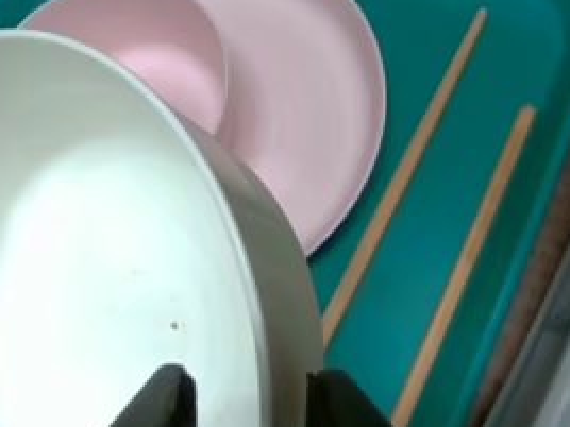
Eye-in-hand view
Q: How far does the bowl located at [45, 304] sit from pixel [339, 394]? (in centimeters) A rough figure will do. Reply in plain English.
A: Taking depth into account, pixel [339, 394] and the bowl located at [45, 304] are 10 cm apart.
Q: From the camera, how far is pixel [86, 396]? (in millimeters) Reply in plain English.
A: Pixel [86, 396] is at a depth of 162 mm.
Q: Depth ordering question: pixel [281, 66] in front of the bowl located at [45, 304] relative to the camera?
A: no
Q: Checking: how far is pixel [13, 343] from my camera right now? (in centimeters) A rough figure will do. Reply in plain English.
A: The range from the camera to pixel [13, 343] is 17 cm.
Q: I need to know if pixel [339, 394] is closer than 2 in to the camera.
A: no
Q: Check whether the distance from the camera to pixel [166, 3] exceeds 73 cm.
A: no
